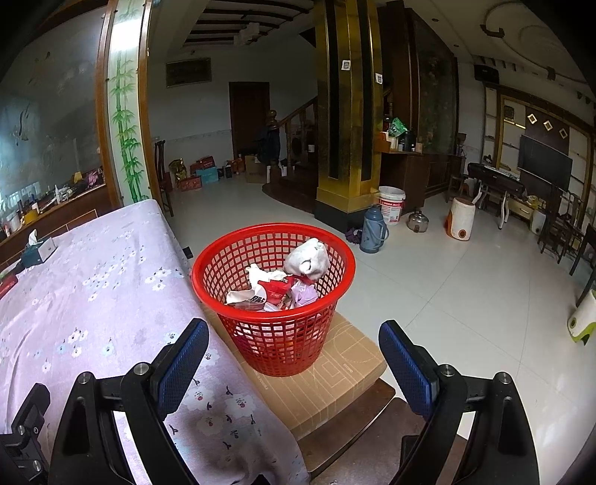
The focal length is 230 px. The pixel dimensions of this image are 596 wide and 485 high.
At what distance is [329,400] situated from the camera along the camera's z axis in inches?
11.39

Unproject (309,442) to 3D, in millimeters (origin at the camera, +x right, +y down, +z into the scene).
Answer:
(29, 333, 311)

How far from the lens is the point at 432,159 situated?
2.77 meters

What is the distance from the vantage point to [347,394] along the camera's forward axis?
306 mm

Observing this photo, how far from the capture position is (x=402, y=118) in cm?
212.6

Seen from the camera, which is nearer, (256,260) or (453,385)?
(453,385)

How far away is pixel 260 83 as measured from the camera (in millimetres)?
3948

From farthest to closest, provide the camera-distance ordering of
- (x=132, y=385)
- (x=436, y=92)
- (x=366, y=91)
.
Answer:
(x=436, y=92) → (x=366, y=91) → (x=132, y=385)

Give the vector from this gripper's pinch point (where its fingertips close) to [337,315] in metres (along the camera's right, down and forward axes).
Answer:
(0.083, 0.077, 0.301)

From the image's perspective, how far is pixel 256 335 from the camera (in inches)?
9.54

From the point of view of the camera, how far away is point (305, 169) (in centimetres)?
301.5

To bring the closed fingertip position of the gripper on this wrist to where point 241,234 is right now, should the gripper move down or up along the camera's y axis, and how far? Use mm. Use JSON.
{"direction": "up", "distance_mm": 71}

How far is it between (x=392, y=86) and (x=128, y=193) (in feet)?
9.45

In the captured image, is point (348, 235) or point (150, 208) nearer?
point (150, 208)

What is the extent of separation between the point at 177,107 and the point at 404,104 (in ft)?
12.93

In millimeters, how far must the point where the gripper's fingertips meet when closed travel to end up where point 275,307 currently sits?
147

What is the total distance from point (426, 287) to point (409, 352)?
1.58 m

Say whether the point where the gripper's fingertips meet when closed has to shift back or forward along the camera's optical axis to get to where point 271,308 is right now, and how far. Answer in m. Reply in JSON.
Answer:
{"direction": "forward", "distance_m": 0.139}

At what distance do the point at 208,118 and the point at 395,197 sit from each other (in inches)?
154.46

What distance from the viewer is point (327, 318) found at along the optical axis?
271mm

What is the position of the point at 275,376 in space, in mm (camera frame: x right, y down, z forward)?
(-28, 187, 323)

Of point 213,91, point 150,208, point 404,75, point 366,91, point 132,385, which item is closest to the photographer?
point 132,385

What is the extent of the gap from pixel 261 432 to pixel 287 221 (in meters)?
2.27

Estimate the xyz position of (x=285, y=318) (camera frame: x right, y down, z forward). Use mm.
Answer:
(-7, 57, 208)

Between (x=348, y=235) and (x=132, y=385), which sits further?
(x=348, y=235)

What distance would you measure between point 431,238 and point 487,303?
0.95m

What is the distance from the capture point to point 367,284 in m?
1.46
